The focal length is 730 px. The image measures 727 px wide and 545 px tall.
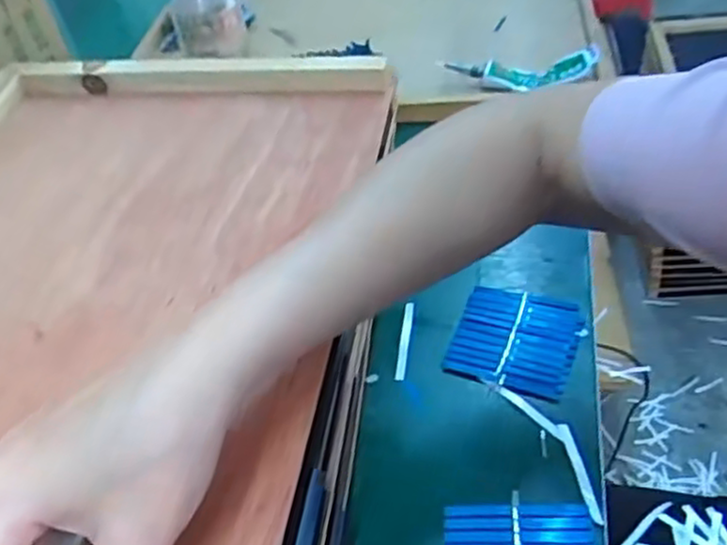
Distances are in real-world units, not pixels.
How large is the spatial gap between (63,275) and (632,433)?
105.7 cm

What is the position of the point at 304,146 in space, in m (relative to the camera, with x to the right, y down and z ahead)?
(-0.038, -0.081, 0.468)

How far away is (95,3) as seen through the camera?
4.077 ft

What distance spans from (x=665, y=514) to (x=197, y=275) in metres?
0.373

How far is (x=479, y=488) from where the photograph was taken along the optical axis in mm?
419

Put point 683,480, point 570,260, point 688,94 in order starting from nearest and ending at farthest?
point 688,94 → point 570,260 → point 683,480

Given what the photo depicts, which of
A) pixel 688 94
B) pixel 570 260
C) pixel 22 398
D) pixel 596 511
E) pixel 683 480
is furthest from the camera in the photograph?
pixel 683 480

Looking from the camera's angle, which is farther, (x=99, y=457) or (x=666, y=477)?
(x=666, y=477)

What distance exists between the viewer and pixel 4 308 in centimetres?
39.0

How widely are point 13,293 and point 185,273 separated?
98 millimetres

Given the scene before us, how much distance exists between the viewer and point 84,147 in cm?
49.3

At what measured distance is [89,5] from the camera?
1246mm

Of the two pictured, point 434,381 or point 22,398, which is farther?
point 434,381

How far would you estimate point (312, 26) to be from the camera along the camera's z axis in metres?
1.086

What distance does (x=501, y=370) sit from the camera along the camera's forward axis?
45.2cm

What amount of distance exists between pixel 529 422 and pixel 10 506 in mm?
287

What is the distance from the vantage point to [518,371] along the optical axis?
451mm

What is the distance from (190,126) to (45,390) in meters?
0.217

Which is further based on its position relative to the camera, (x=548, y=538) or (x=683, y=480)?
(x=683, y=480)

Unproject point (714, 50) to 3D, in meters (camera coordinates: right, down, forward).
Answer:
(0.676, -0.428, 1.412)

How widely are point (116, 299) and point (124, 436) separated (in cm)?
16.1

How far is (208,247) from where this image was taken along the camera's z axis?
412 millimetres

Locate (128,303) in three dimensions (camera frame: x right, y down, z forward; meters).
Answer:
(-0.122, 0.016, 0.380)
